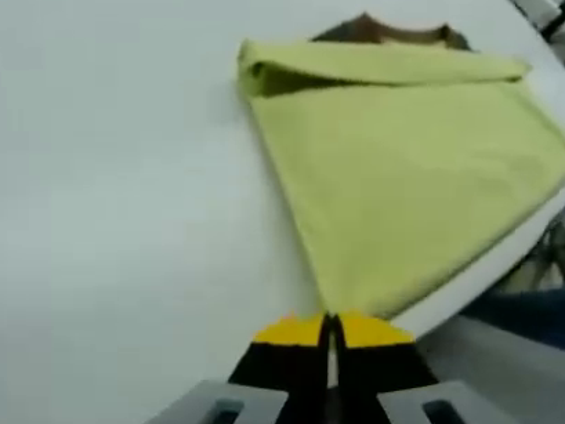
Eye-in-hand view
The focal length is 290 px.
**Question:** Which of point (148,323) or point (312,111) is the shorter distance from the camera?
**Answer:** The closer one is point (148,323).

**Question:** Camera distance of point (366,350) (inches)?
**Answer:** Around 3.2 in.

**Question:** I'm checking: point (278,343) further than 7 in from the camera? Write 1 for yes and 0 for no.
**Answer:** 0

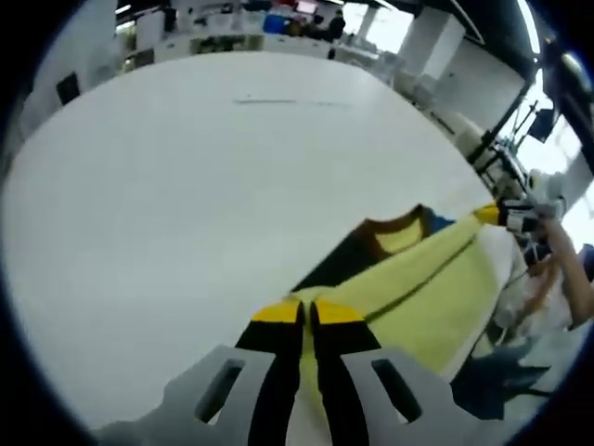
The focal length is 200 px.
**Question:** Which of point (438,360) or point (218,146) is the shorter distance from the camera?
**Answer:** The closer one is point (438,360).

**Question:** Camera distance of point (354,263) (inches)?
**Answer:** Around 7.7 in.

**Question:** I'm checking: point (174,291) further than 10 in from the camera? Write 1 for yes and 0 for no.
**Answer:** 0

